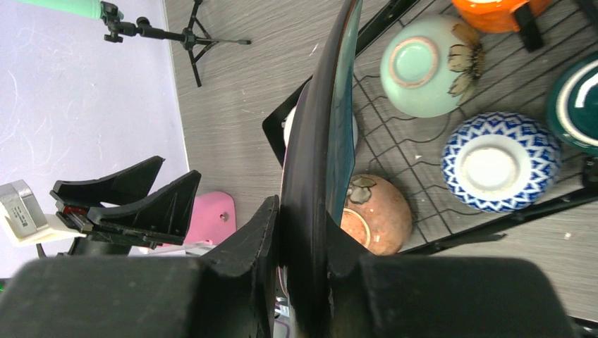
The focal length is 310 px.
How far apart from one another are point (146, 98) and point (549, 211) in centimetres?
84.7

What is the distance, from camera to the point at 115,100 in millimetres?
734

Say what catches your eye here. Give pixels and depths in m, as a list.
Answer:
- large dark teal plate (320, 141): 0.101 m
- small pink cup (212, 219): 0.665 m

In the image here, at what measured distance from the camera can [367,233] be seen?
0.39 metres

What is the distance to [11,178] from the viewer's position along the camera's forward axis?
588 mm

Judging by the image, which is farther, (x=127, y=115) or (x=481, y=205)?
(x=127, y=115)

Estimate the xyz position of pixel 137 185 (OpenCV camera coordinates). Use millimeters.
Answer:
(-218, 21, 406)

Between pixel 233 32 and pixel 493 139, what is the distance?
1.690 feet

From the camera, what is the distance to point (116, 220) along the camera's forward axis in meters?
0.29

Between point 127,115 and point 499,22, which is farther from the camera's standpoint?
point 127,115

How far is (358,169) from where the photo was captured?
479mm

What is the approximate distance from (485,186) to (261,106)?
0.42m

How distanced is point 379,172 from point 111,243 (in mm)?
354

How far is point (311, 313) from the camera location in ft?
0.29

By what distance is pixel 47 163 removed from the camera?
630mm

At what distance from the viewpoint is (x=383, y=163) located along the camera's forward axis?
0.45 meters

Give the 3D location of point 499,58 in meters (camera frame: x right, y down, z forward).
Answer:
(0.220, -0.123, 0.334)

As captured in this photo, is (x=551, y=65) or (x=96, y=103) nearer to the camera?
(x=551, y=65)
